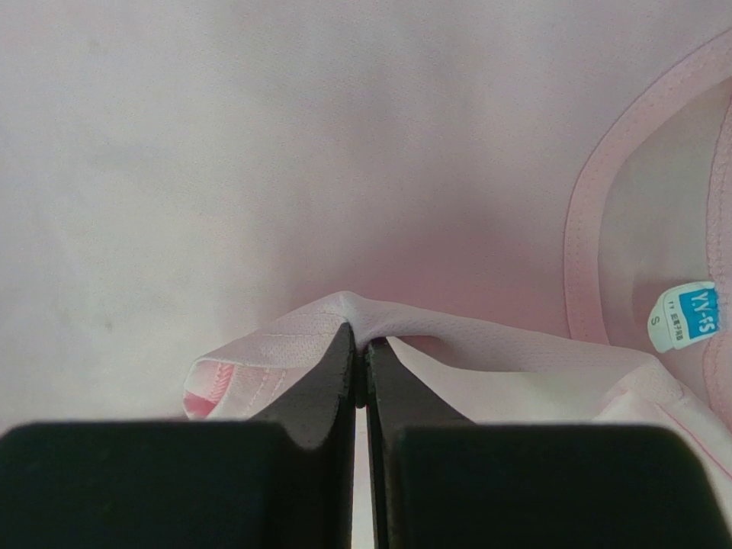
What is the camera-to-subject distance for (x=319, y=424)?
0.076 metres

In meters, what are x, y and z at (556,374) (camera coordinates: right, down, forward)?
(0.067, 0.035, 0.172)

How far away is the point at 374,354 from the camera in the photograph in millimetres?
116

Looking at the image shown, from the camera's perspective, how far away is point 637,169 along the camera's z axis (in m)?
0.195

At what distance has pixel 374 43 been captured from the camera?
208mm

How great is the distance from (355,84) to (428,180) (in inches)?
2.07

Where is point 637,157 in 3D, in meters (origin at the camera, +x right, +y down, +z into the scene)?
(0.108, -0.047, 0.194)

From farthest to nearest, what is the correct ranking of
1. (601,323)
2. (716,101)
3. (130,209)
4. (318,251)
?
(130,209)
(318,251)
(601,323)
(716,101)

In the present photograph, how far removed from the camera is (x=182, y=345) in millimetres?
270

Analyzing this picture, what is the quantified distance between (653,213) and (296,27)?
170mm

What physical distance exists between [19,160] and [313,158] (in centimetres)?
17.2

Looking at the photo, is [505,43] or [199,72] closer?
[505,43]

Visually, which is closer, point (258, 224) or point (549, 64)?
point (549, 64)

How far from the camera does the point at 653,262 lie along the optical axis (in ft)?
0.660

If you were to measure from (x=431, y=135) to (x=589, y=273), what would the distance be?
3.53 inches

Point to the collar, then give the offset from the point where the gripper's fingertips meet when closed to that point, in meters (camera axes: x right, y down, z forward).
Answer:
(579, 246), offset (0.091, -0.028, 0.057)

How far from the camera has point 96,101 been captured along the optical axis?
24.8 centimetres

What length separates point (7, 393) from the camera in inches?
12.35
